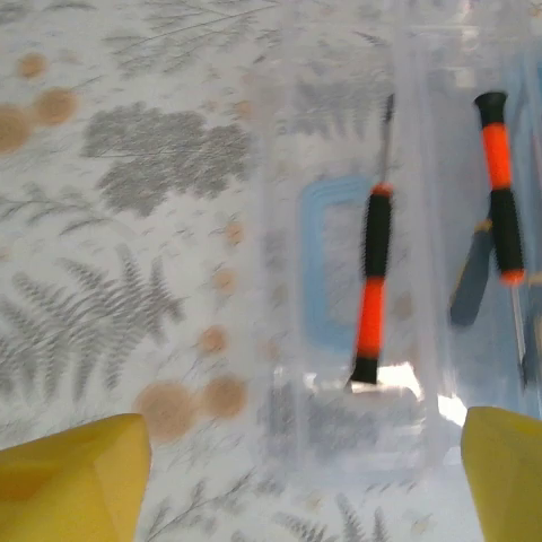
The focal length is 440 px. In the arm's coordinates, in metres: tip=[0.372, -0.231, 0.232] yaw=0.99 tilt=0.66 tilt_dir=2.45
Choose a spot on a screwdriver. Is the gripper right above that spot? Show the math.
Screwdriver: at (377, 225)
Going straight down, the gripper lands at: (277, 386)
Offset right in the image ≈ 0.044 m
Offset up in the image ≈ 0.078 m
Image right, in the arm's axes = (cos(yaw), sin(yaw)) = (cos(0.99), sin(0.99)) = (0.549, 0.836)
Image up, in the arm's axes = (-sin(yaw), cos(yaw)) = (-0.836, 0.549)
Move = offset right × image right + offset up × image up = 0.044 × (0.549, 0.836) + 0.078 × (-0.836, 0.549) = (-0.041, 0.080) m
New position = tip + move = (0.372, -0.231) + (-0.041, 0.080) = (0.331, -0.151) m
Length of the move = √((-0.041)² + 0.080²) = 0.090 m
Lined up (within 0.02 m)? 0.090 ≥ 0.02, so no
